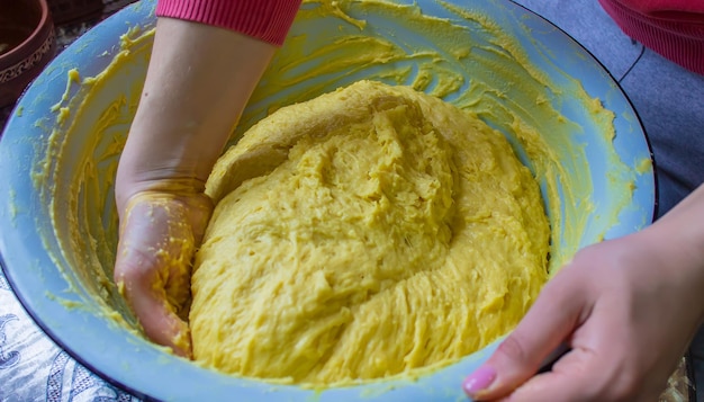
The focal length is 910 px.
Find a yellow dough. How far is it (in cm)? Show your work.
Location: (366, 240)
Edges: (193, 294), (538, 189)
Apparent size = sqrt((538 - 193)^2 + (294 - 189)^2) = 361 px
Actual size: about 24.0 cm
Depth = focal length * actual size / apparent size = 910 * 24.0 / 361 = 60.5 cm
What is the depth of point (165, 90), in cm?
60.1
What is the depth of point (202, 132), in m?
0.620
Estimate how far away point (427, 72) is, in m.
0.766
